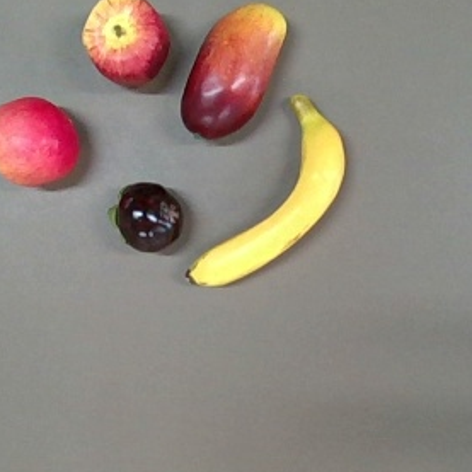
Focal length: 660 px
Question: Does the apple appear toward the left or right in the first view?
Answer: left

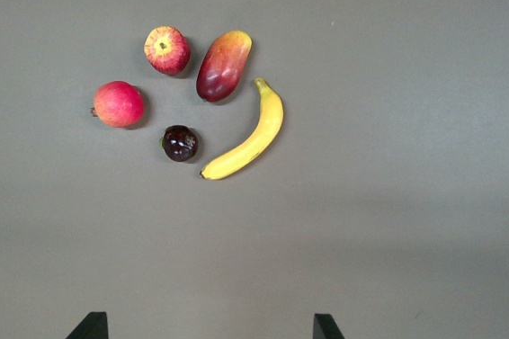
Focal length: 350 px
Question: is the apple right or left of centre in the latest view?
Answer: left

